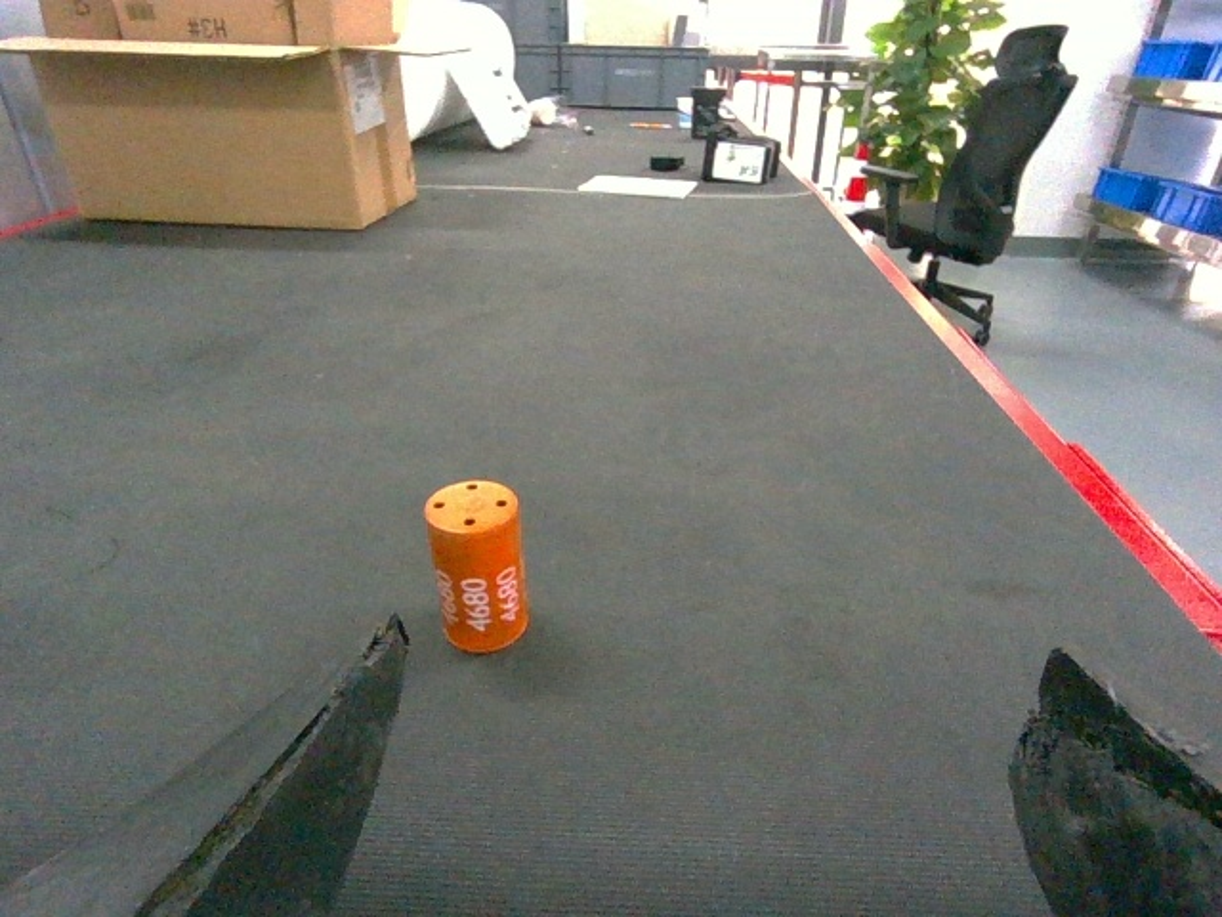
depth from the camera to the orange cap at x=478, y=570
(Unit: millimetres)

The z-distance from the camera to the orange cap at x=478, y=570 is 373 millimetres.

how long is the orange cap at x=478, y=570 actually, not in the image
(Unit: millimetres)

The object referred to as the orange cap at x=478, y=570 is roughly 91 millimetres long.

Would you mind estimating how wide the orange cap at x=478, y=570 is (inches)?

The real width of the orange cap at x=478, y=570 is roughly 1.6 inches.

